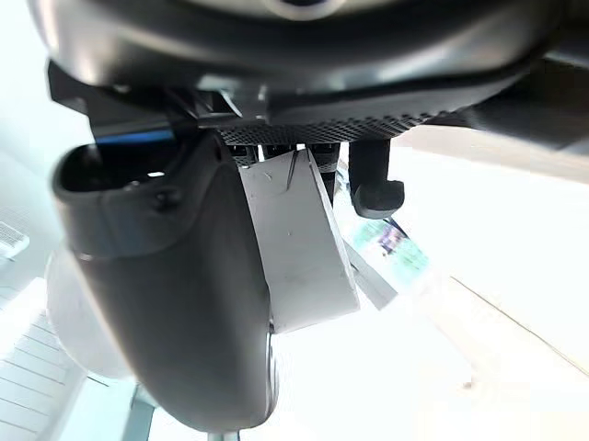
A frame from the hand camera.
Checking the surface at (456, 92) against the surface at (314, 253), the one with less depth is the surface at (456, 92).
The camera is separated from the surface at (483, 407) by 59.9 centimeters.
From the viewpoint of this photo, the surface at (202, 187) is 5.2 centimeters away.
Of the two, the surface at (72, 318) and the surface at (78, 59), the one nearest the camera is the surface at (78, 59).
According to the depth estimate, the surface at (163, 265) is 4.8 centimeters from the camera.
